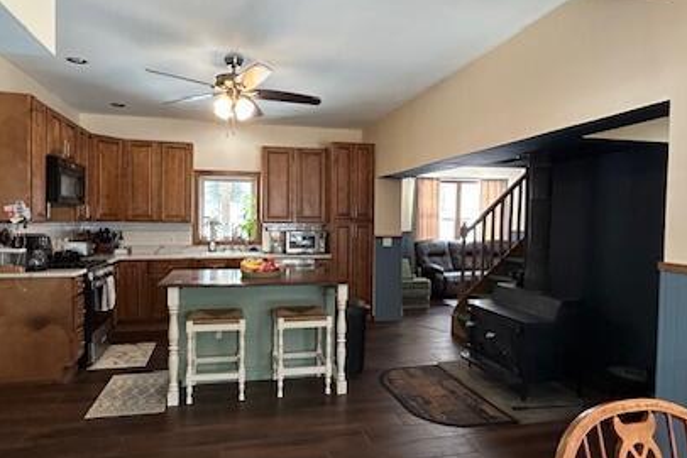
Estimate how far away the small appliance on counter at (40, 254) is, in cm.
410.0
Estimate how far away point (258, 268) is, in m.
3.88
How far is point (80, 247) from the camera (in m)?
5.22
